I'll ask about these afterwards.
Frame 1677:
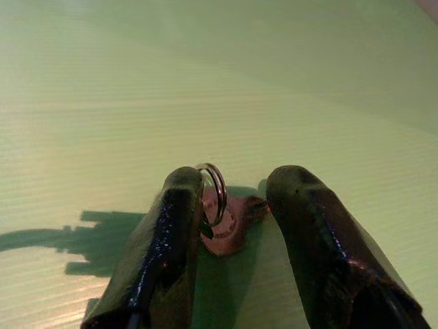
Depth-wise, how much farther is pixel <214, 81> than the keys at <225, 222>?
roughly 4.0 cm

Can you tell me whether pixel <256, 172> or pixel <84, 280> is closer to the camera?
pixel <84, 280>

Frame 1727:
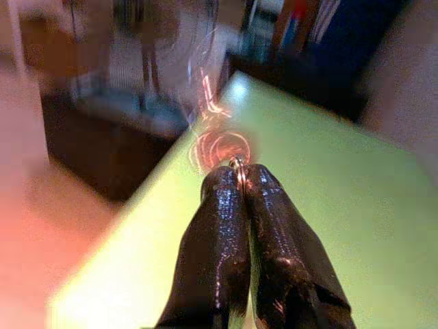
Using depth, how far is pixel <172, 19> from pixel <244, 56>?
roughly 29.9 cm

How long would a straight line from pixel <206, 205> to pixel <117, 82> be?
roughly 100.1 cm

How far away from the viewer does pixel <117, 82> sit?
roughly 96.5 cm

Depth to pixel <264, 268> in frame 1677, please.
roughly 9.3 cm

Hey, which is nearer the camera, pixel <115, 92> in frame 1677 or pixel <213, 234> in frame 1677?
pixel <213, 234> in frame 1677

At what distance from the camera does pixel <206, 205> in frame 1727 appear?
roughly 7.4 cm

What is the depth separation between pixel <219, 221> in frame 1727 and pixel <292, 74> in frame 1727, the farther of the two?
roughly 89.5 cm

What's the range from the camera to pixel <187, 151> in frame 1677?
roughly 11.5 cm

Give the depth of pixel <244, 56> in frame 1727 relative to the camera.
roughly 98.4 cm

